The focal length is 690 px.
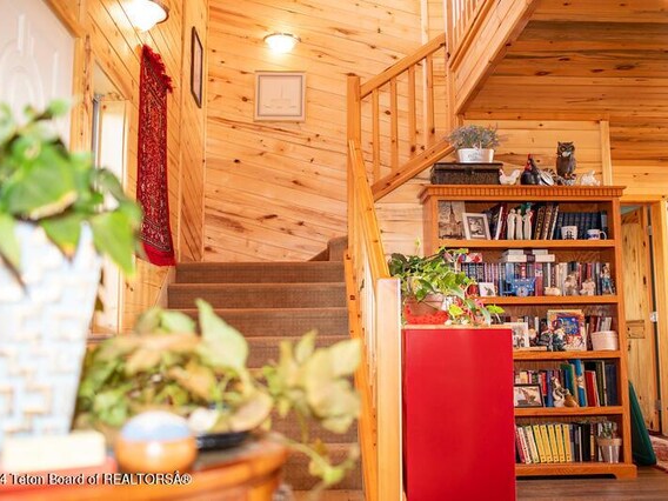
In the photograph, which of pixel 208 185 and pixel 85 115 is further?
pixel 208 185

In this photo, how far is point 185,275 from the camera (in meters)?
4.23

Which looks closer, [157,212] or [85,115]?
[85,115]

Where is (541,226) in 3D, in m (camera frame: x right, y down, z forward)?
(1.41, -0.16, 4.67)

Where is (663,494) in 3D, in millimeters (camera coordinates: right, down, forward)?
(1848, 1367, 3843)

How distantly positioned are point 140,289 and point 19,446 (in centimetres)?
278

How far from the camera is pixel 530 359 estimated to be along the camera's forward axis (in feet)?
14.8

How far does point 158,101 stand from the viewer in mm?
3751

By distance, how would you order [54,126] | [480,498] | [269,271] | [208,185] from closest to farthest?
1. [54,126]
2. [480,498]
3. [269,271]
4. [208,185]

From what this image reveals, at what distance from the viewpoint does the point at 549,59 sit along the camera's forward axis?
12.9 ft

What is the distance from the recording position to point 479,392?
2.97 meters

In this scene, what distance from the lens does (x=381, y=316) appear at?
253 cm

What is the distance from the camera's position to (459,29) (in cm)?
480

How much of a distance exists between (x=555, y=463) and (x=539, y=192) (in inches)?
69.1

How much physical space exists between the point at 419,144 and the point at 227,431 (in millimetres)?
4731

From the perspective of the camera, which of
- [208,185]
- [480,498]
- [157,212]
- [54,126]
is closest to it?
[54,126]

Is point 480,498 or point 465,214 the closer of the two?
point 480,498

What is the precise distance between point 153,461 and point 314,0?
18.1 ft

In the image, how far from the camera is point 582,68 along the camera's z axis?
4.08 m

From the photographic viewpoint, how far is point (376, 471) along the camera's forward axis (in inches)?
98.7

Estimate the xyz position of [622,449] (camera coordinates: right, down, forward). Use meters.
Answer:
(1.86, 1.28, 4.42)

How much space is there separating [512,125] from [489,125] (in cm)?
16

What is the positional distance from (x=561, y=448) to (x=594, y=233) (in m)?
1.45
